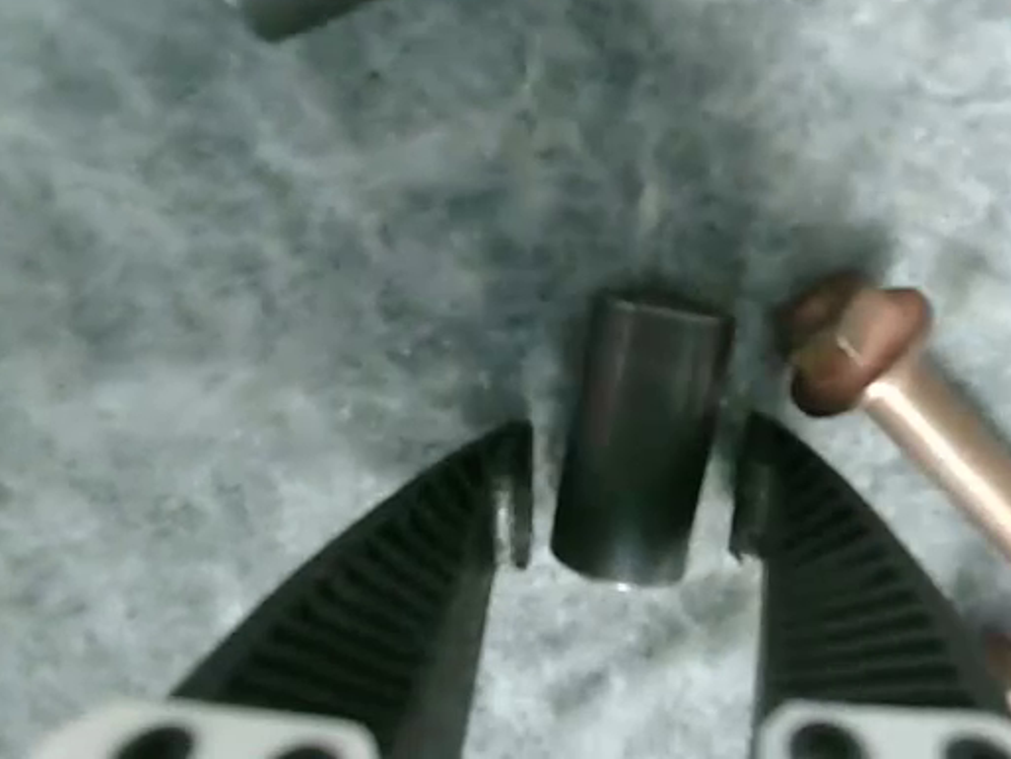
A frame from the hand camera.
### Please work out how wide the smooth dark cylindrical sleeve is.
2.0cm

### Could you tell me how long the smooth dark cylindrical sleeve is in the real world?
4.2cm

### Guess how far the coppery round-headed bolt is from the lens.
13.1cm

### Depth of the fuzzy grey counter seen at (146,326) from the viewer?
13.1cm

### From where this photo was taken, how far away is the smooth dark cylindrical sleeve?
12.2cm

